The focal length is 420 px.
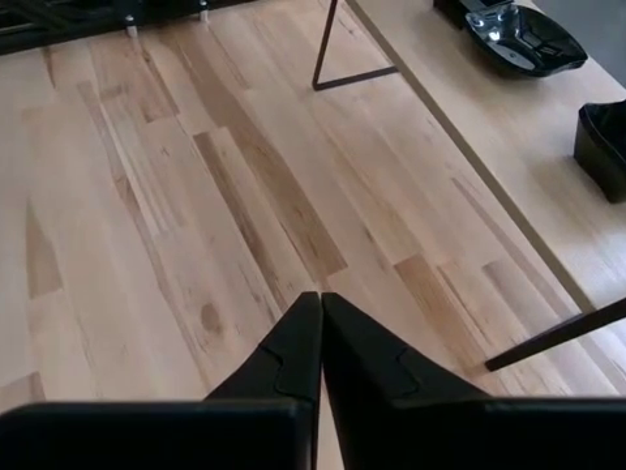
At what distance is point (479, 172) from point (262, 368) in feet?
1.097

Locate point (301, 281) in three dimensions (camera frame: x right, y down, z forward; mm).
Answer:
(-12, 48, 440)

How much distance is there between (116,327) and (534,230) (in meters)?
0.368

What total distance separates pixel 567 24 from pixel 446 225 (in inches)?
94.77

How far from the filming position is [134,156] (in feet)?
1.583

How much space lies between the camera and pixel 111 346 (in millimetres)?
378

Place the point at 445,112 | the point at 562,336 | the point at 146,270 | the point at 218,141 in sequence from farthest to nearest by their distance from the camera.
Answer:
the point at 218,141 → the point at 146,270 → the point at 445,112 → the point at 562,336

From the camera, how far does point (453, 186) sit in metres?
0.533

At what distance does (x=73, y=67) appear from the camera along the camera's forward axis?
53.4 cm

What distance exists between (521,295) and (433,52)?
27.1 centimetres

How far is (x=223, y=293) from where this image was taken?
0.420 meters

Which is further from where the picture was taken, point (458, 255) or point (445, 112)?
point (458, 255)

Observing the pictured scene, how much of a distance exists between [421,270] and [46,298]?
0.384 meters

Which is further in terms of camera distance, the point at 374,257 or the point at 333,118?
the point at 333,118

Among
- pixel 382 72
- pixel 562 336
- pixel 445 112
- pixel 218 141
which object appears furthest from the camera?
pixel 382 72

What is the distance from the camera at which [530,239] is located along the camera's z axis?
334 millimetres

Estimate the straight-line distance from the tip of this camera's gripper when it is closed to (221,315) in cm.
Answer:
31.9

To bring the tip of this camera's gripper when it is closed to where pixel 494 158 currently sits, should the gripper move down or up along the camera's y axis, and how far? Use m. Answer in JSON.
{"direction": "up", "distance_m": 0.082}

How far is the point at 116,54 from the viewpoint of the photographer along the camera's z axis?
55.7 centimetres

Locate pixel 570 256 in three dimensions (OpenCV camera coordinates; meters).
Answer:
(0.188, 0.016, 0.321)

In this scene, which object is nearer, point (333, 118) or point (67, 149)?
point (67, 149)

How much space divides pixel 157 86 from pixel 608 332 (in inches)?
23.71

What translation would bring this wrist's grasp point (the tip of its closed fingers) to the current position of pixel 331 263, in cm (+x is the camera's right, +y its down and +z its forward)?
(1.6, 1.1, 34.6)

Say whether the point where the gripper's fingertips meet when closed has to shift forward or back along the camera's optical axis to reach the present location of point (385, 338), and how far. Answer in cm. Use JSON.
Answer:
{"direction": "back", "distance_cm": 3.1}

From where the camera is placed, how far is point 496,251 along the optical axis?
1.627 ft

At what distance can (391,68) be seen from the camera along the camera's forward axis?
2.040 feet

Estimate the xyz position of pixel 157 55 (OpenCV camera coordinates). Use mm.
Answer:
(-216, -248, 567)
